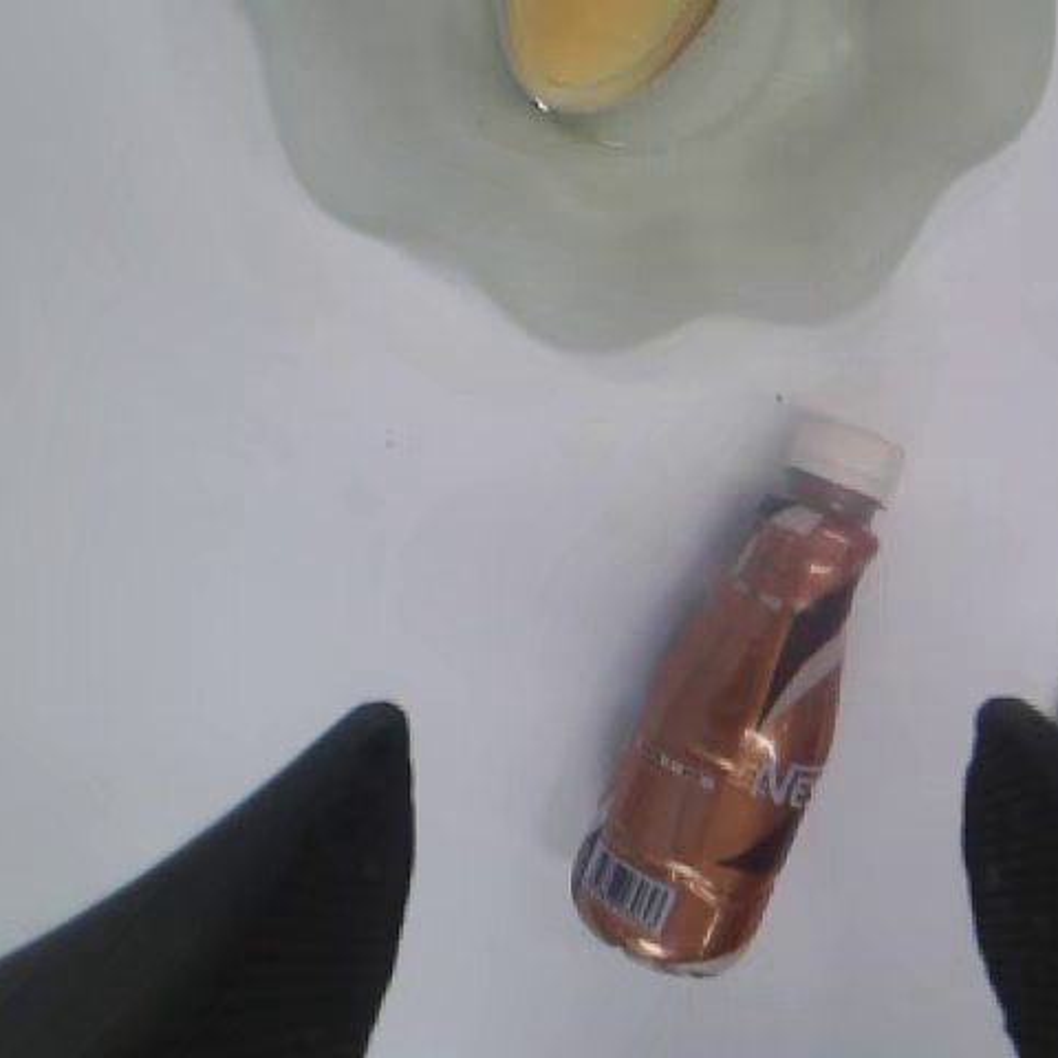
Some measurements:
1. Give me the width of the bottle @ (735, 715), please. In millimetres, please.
54 millimetres
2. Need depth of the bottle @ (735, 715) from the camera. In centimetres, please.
30.0 centimetres
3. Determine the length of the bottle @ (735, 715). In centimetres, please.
16.0 centimetres
